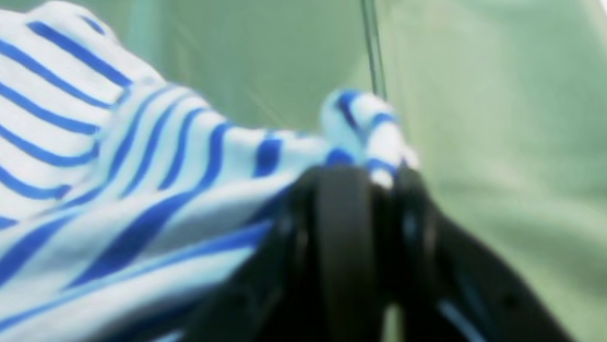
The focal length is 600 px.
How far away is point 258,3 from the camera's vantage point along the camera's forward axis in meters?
0.377

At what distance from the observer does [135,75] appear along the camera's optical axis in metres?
0.291

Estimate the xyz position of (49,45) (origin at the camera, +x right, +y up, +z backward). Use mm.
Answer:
(-113, 55, -298)

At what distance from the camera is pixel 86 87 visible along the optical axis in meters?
0.283

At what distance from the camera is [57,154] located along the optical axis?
25.8 cm

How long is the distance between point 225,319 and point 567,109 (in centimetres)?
30.7

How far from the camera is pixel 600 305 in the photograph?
0.262 meters

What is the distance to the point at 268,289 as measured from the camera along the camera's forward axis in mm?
86

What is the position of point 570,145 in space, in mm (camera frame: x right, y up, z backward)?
(147, 14, -319)

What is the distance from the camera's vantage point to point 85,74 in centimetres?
28.9

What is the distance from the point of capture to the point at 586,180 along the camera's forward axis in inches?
11.96

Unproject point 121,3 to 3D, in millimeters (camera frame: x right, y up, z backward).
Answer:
(-99, 91, -365)

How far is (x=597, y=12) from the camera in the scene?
0.382 meters

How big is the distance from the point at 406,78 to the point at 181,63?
12.3 cm
